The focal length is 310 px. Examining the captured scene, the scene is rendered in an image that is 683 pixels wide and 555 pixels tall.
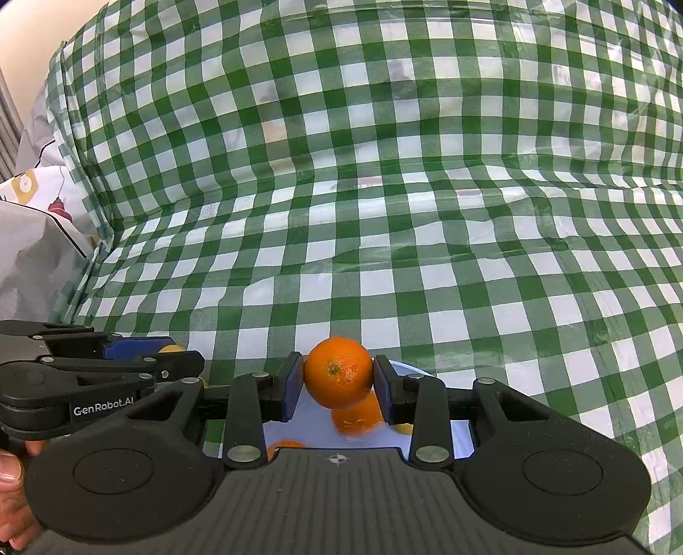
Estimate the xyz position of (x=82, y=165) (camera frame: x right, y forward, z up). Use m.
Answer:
(-0.433, 0.381, 0.203)

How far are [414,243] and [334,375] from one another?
9.32 inches

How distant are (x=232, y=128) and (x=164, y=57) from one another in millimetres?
163

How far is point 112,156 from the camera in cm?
39.9

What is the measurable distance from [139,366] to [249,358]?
0.483 feet

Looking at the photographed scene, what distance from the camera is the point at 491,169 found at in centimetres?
39.3

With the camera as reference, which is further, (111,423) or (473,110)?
(473,110)

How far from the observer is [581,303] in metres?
0.247

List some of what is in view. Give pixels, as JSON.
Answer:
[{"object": "cream wall", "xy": [38, 25]}]

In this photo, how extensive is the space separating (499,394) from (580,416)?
0.669 ft

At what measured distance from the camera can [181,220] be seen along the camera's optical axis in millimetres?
458

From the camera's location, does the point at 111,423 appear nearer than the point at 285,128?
Yes

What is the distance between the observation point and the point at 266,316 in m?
0.310

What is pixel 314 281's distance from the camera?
1.068 feet

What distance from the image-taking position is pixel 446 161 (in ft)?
1.357

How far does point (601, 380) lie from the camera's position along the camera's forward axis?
0.201 m

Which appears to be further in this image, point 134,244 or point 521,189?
point 134,244

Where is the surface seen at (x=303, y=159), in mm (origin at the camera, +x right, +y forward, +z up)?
(-49, 426, 178)
